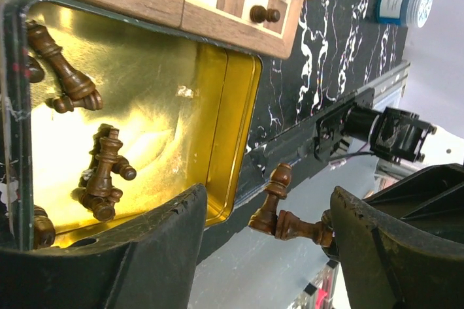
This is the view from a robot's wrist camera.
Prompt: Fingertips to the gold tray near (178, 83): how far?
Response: 15.6 cm.

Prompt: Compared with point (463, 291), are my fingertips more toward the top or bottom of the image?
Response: Top.

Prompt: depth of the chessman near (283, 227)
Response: 15.8 cm.

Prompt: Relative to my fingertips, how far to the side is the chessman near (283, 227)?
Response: Right by 0.9 cm.

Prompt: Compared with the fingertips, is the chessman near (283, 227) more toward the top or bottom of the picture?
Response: Bottom.

